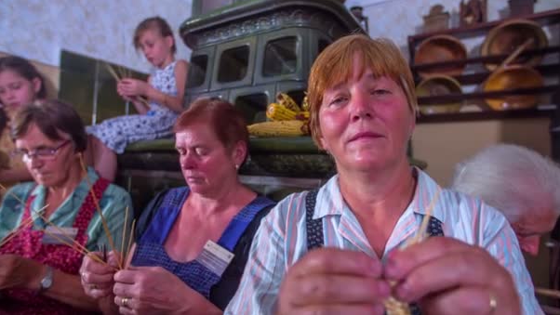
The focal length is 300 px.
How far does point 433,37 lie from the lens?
203cm

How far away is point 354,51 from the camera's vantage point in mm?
576

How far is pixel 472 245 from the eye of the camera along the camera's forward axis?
1.21 feet

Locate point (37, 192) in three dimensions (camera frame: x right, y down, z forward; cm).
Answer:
(-95, 14, 118)

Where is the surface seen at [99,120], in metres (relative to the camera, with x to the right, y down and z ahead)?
(-1.31, -0.27, 2.16)

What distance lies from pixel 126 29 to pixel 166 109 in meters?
0.90

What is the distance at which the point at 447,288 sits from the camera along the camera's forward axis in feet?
1.17

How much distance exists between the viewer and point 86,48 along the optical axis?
2.03 metres

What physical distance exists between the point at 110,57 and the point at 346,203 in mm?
2212

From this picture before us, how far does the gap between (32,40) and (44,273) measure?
1.56 meters

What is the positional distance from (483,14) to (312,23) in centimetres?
132

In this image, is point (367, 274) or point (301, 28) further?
point (301, 28)

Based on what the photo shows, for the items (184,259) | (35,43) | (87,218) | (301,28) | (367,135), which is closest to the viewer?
(367,135)

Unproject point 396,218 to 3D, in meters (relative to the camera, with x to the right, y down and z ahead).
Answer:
(0.23, 0.12, 0.58)

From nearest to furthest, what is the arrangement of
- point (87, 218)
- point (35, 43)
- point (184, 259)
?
point (184, 259) → point (87, 218) → point (35, 43)

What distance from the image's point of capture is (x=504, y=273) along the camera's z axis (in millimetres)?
354

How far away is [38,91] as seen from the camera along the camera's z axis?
1.83 metres

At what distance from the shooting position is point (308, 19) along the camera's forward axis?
145 centimetres

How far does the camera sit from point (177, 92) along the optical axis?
1.83 m

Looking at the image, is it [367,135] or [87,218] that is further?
[87,218]

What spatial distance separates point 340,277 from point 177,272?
2.18 feet

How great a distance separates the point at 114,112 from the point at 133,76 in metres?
0.31

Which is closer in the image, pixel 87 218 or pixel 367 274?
pixel 367 274
